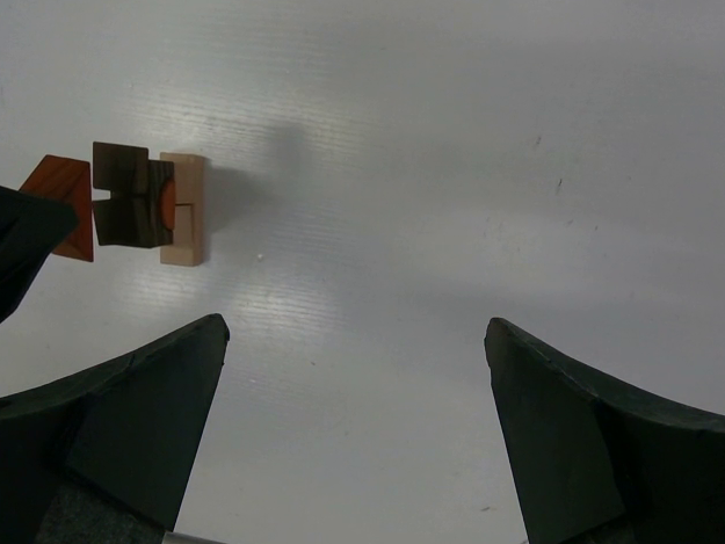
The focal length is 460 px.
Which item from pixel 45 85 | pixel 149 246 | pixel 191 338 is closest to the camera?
pixel 191 338

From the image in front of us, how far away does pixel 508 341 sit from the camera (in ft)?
0.41

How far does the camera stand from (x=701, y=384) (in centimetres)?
35.0

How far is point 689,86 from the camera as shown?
316 mm

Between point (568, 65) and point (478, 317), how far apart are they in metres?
0.20

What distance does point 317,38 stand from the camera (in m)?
0.34

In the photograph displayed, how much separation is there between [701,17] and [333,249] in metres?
0.31

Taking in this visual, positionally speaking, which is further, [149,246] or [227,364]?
[227,364]

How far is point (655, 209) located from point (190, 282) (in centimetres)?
37.3

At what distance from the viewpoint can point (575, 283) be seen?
0.35 meters

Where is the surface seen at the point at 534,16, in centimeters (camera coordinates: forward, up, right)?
(32.1, 18.3, 12.3)

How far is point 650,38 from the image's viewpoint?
1.031 feet

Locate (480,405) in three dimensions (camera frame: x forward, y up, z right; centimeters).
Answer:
(37.6, -11.0, 9.8)

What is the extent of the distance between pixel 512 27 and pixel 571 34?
4.2 cm

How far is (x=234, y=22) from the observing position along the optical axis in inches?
13.73

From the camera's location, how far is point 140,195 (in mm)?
297

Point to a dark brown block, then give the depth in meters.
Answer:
[131, 194], 0.291 meters

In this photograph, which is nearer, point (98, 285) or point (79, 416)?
point (79, 416)
